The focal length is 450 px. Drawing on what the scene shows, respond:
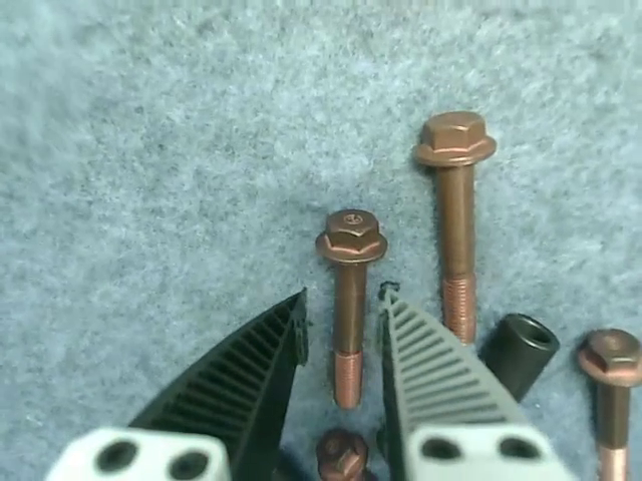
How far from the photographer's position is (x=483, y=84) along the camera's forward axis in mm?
123

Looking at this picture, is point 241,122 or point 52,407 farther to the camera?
point 52,407

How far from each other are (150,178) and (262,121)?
3.8 centimetres

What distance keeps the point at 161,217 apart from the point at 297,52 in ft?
0.209

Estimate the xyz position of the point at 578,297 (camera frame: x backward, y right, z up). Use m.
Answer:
(-0.145, 0.083, -0.018)

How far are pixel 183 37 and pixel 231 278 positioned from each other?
7.1 cm

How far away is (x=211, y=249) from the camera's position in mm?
143

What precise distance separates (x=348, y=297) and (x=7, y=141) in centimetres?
11.1

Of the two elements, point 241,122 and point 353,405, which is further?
point 353,405

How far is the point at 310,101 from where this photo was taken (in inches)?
4.96

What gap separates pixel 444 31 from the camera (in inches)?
4.68

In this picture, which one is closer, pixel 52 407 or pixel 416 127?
pixel 416 127

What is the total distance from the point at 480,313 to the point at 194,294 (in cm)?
9.4

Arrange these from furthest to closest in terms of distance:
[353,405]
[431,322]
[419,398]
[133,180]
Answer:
[353,405] → [133,180] → [431,322] → [419,398]

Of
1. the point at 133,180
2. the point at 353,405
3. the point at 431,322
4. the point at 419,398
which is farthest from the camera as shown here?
the point at 353,405

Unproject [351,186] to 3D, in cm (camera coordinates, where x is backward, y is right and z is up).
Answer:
(-13.4, 0.9, 1.6)

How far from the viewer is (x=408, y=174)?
133mm

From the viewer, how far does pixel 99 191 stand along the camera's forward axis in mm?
137

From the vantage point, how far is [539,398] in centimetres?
16.0

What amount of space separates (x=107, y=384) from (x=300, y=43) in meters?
0.133

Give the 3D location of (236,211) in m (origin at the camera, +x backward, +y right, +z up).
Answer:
(-0.138, -0.026, 0.009)

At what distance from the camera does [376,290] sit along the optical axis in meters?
0.147

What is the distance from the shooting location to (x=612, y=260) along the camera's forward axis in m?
0.141
